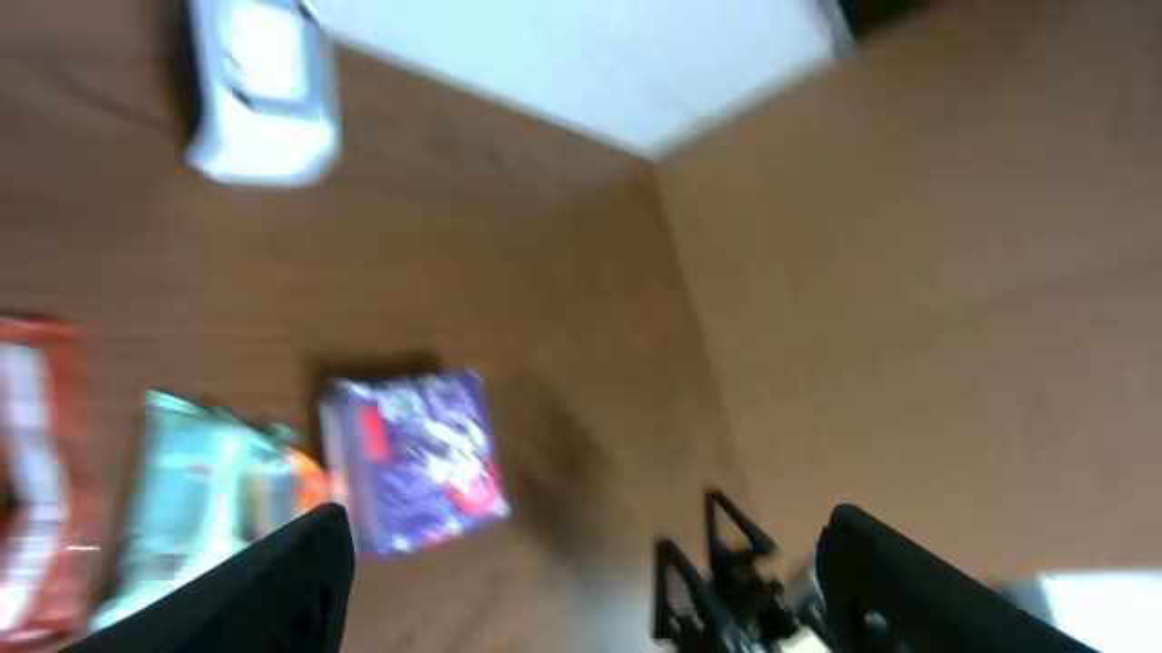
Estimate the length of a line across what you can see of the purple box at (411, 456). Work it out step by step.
Physical span ≈ 12.5 cm
Opposite edges: (394, 379), (431, 545)
Apparent span = √((431 − 394)² + (545 − 379)²) = 170 px
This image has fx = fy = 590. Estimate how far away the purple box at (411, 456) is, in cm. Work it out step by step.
Distance from the camera = focal length × physical span / apparent span = 590 × 12.5 / 170 = 43.4 cm
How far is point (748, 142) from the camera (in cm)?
102.3
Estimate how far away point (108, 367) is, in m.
0.345
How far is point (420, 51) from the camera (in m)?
0.615
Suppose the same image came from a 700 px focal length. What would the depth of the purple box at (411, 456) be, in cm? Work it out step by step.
Distance from the camera = focal length × physical span / apparent span = 700 × 12.5 / 170 = 51.5 cm
